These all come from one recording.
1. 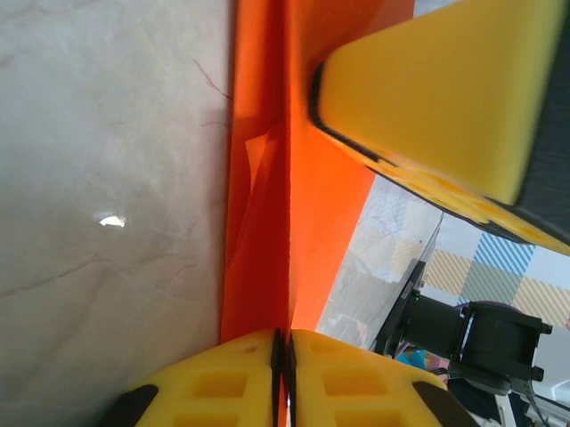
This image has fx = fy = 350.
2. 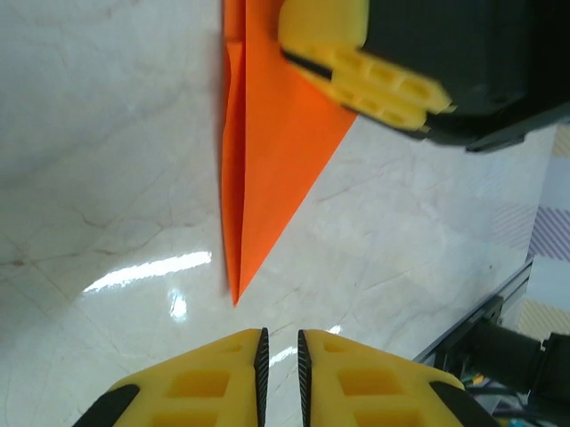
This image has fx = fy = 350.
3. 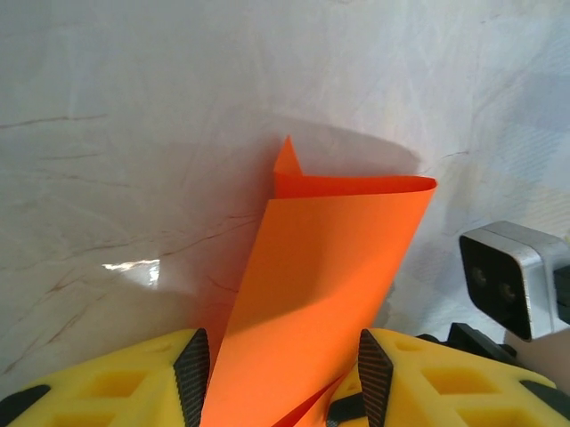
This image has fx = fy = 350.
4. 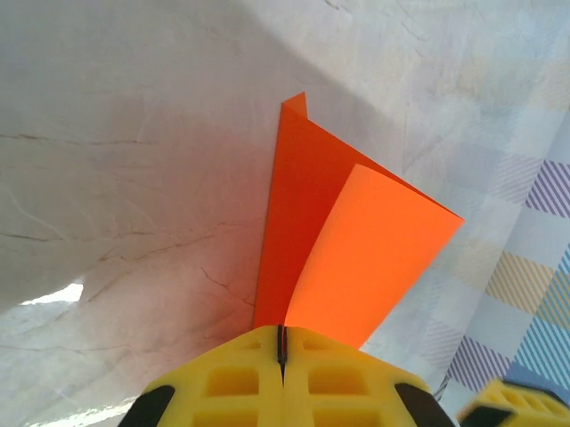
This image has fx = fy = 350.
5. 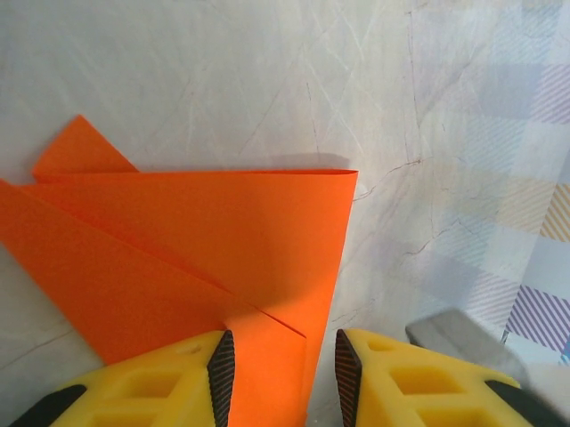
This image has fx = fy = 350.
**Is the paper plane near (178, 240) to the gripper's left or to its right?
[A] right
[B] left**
[B] left

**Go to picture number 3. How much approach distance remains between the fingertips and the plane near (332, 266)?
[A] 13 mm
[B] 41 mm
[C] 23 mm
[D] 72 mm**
[C] 23 mm

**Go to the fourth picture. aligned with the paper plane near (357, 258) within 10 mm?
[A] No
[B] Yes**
[A] No

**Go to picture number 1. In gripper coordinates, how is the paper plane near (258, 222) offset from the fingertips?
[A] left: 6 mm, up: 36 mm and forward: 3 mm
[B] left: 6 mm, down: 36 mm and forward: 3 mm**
[A] left: 6 mm, up: 36 mm and forward: 3 mm

